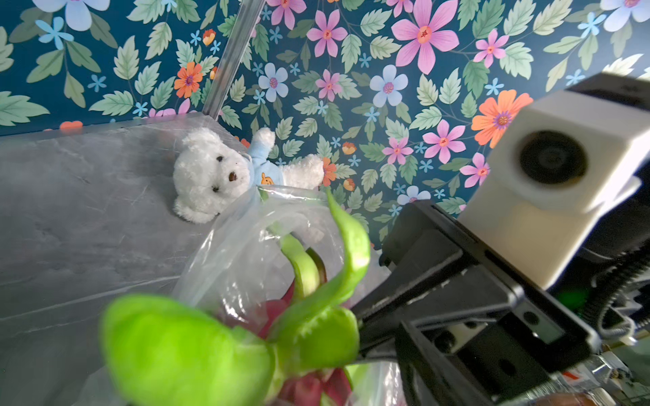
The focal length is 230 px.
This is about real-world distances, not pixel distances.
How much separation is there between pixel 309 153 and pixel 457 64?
0.41 metres

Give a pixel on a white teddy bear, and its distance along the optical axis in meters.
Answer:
(210, 176), 0.358 meters

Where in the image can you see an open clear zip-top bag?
(246, 252)

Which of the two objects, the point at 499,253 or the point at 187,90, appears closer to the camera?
the point at 499,253

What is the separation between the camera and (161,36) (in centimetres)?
42.1

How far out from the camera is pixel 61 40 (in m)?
0.30

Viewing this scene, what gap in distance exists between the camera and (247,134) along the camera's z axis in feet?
2.31

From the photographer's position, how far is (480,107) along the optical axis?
535 mm

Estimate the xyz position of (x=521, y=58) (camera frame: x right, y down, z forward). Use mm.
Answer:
(444, -292, 484)

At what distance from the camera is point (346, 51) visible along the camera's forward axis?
0.55 meters

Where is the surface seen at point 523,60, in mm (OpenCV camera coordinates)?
(447, -288, 484)

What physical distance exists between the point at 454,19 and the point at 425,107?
0.17 meters

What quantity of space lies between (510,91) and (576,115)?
608mm

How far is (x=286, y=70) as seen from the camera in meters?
0.60

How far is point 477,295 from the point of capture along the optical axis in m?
0.10

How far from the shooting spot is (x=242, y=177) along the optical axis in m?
0.38

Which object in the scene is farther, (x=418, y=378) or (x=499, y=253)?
(x=499, y=253)

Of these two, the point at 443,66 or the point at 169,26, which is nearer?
the point at 169,26

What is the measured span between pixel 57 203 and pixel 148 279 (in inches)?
5.67
